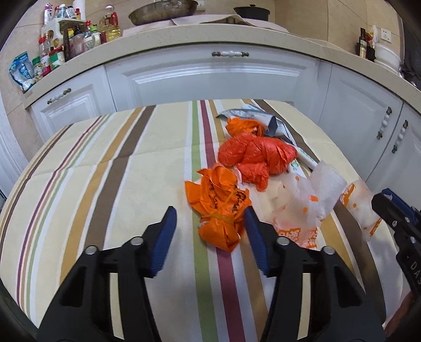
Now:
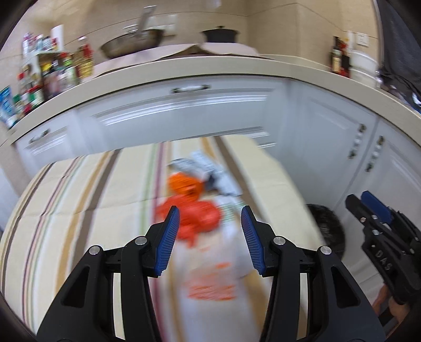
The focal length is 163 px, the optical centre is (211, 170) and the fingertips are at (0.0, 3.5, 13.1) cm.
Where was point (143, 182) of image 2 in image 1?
[189, 130]
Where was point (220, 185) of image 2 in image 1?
[281, 132]
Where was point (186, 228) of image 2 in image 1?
[257, 166]
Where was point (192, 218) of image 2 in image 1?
[263, 156]
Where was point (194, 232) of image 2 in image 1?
[265, 172]
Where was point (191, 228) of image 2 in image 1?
[262, 167]
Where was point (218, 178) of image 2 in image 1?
[278, 126]
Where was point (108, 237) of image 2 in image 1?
[148, 182]
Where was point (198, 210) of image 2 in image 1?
[270, 146]
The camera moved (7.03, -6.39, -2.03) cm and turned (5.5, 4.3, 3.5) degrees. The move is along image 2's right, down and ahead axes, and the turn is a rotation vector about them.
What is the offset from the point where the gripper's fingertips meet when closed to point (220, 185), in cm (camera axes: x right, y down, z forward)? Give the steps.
Same point in image 1: (281, 132)
Lens distortion: too large to triangulate
Estimated depth ≈ 25.2 cm
Right of the camera = (x - centre x) * depth / focal length = (220 - 211) * 25.2 / 163 = 1.4 cm
Down from the camera = (y - centre y) * depth / focal length = (185 - 170) * 25.2 / 163 = 2.3 cm
From the fingertips = (right, down, depth) - fingertips = (1.4, 2.3, 25.2) - (0.0, 3.5, 13.1) = (1.4, -1.2, 12.1) cm
If I closed now, would that point be between the fingertips? no
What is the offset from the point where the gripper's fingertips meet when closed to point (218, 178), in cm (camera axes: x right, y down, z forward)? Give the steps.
Same point in image 1: (278, 126)
Lens distortion: too large to triangulate
Estimated depth ≈ 26.0 cm
Right of the camera = (x - centre x) * depth / focal length = (218 - 211) * 26.0 / 163 = 1.1 cm
Down from the camera = (y - centre y) * depth / focal length = (178 - 170) * 26.0 / 163 = 1.3 cm
From the fingertips = (right, down, depth) - fingertips = (1.1, 1.3, 26.0) - (0.0, 3.5, 13.1) = (1.1, -2.2, 12.9) cm
If I closed now, would that point be between the fingertips? no
